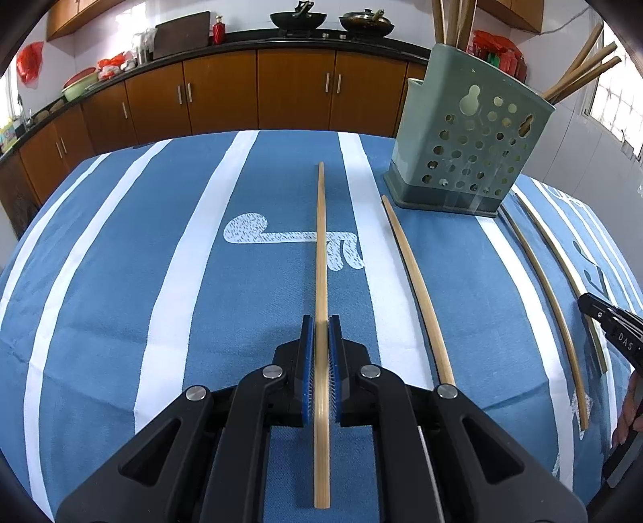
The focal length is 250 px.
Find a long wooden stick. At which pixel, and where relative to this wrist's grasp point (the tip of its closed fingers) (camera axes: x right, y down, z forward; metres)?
[320,241], offset (0.000, -0.049, 0.038)

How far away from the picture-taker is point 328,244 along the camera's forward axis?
0.564ft

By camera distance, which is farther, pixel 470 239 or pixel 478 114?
pixel 470 239

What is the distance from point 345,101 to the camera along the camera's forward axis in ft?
3.62

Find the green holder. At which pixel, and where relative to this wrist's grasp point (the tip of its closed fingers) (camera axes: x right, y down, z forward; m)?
(470, 153), offset (0.124, -0.124, 0.033)

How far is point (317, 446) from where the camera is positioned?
0.09 metres

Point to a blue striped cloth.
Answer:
(120, 281)

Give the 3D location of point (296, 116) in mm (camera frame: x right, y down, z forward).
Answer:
(-125, -763, 1152)

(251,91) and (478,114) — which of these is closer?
(478,114)

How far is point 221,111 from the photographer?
1.05 m

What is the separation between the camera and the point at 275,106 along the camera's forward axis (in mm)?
1084

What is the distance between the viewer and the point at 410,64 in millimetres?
930

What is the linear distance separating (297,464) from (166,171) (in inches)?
11.30

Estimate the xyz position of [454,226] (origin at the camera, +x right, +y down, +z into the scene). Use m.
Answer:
(0.122, -0.032, 0.201)

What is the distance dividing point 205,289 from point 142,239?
0.272ft

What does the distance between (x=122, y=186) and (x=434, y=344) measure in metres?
0.33

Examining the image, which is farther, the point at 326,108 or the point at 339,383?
the point at 326,108

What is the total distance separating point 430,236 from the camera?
188 mm

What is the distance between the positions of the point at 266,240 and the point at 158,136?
1.44 meters

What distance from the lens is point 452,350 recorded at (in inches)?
4.99
